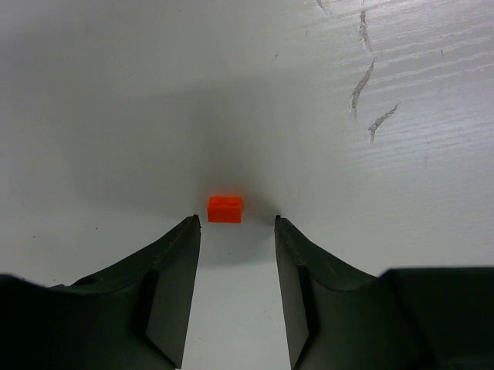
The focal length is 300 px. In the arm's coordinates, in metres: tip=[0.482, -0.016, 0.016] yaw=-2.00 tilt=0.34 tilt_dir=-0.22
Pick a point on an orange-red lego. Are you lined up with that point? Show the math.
Orange-red lego: at (224, 208)
Going straight down, the gripper lands at: (236, 222)
Gap right in the picture ≈ -0.005 m
Gap up in the picture ≈ 0.011 m
Picture right, in the arm's axes = (cos(yaw), sin(yaw)) = (cos(-2.00), sin(-2.00)) = (-0.416, -0.909)
Picture up, in the arm's axes = (-sin(yaw), cos(yaw)) = (0.909, -0.416)
Move = gap right · picture right + gap up · picture up = -0.005 · (-0.416, -0.909) + 0.011 · (0.909, -0.416) = (0.012, 0.000) m
Target = tip + move = (0.482, -0.016) + (0.012, 0.000) = (0.494, -0.016) m
Distance to move = √(0.012² + 0.000²) = 0.012 m
Lined up (within 0.02 m)? 0.012 < 0.02, so yes
